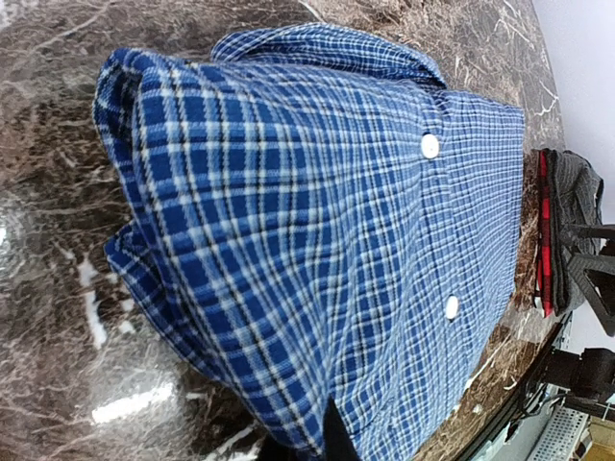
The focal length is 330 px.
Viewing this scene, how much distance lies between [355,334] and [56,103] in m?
0.15

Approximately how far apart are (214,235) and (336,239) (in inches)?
1.78

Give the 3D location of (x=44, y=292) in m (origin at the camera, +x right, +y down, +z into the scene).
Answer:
(-0.105, 0.025, 0.107)

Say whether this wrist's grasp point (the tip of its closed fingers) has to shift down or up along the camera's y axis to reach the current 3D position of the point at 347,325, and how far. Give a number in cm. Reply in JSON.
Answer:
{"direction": "up", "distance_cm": 2.1}

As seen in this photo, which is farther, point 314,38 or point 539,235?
point 539,235

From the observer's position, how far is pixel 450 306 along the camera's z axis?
0.17 metres

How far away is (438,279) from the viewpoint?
164 mm

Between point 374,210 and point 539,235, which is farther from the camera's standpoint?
point 539,235

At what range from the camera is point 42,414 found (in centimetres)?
10.4

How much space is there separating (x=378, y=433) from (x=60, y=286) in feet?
0.51

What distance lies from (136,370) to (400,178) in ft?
0.48

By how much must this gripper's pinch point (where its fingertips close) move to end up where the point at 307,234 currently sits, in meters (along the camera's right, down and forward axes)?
(0.000, -0.053, 0.002)

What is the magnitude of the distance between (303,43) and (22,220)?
14.5 centimetres

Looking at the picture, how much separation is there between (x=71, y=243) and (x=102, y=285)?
0.87 inches

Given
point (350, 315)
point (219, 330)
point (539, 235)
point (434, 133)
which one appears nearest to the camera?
point (219, 330)

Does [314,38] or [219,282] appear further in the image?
[314,38]

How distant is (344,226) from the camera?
0.359ft

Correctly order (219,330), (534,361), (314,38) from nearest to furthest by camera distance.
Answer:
(219,330), (314,38), (534,361)

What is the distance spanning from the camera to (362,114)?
117mm

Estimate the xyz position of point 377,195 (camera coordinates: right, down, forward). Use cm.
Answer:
(3.0, -1.4, 12.5)

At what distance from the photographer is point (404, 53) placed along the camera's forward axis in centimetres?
16.9

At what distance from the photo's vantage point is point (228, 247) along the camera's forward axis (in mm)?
73

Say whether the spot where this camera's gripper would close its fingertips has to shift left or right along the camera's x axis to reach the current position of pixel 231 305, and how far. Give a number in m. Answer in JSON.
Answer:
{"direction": "left", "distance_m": 0.018}

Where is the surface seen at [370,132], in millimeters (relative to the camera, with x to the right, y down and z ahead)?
(27, -38, 120)

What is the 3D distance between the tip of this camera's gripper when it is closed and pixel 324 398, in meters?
0.02

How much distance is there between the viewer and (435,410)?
0.17 m

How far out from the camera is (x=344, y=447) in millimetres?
63
